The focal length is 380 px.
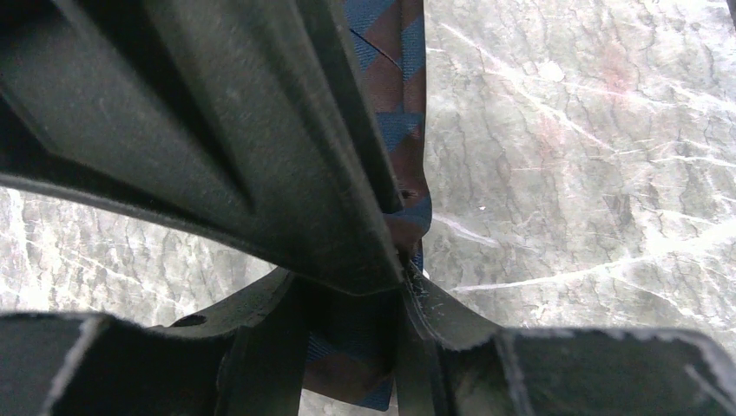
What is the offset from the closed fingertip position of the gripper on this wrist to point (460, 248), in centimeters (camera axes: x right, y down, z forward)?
(4.5, -0.2, 0.5)

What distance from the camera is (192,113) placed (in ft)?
0.214

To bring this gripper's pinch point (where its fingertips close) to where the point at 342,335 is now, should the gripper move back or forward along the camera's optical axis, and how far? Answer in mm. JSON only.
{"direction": "back", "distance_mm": 19}

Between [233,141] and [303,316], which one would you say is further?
[303,316]

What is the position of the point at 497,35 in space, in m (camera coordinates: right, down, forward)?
(0.061, -0.081, 0.173)

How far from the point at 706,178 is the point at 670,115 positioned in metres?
0.028

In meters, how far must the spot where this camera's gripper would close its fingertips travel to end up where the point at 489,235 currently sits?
0.057

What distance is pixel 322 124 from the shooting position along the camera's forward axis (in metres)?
0.064

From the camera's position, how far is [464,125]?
16.6 centimetres

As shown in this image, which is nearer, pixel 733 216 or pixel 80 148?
pixel 80 148

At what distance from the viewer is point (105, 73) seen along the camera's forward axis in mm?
60

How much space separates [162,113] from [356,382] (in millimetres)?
113

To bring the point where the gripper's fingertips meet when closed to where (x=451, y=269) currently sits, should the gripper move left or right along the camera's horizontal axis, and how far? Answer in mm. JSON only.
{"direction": "right", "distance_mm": 41}

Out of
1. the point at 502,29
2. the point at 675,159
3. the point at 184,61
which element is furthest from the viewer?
the point at 502,29

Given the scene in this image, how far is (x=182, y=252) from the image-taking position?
0.584 ft

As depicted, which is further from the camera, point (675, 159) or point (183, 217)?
point (675, 159)

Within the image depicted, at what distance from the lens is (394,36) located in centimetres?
17.6

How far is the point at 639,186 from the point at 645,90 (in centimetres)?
4.2

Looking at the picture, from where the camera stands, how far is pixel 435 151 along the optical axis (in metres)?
0.166

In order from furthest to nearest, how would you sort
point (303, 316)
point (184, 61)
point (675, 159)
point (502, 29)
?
point (502, 29)
point (675, 159)
point (303, 316)
point (184, 61)

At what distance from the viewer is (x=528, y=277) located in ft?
0.483

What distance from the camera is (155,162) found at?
0.231 feet

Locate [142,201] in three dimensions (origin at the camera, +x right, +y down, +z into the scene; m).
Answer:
(-0.046, -0.002, 0.076)

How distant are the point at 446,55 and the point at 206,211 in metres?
0.141

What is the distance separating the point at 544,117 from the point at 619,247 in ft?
0.199

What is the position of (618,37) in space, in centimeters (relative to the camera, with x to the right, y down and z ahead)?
(11.0, -7.6, 16.2)

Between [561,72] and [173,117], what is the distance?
161 millimetres
